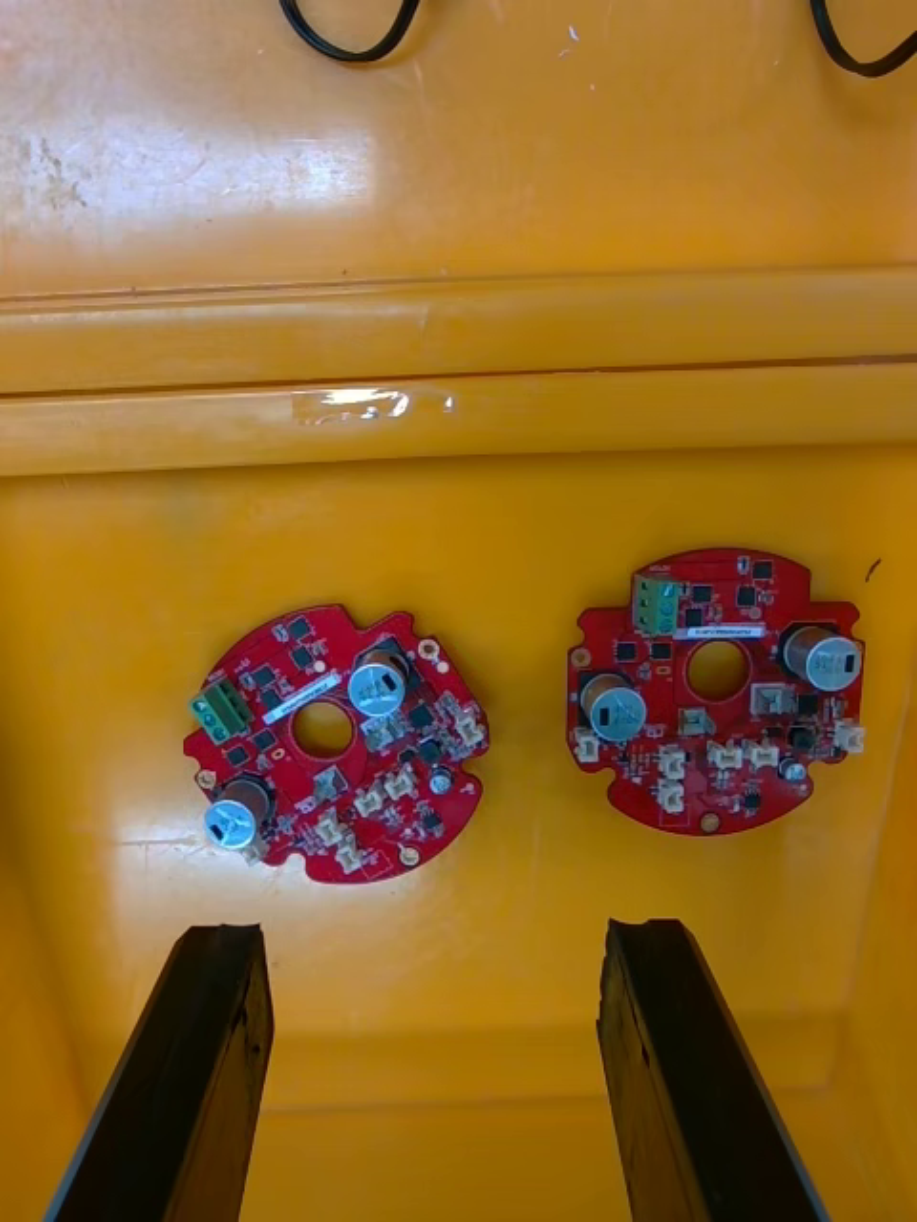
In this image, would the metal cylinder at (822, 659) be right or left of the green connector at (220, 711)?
right
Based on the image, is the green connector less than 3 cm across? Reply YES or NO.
YES
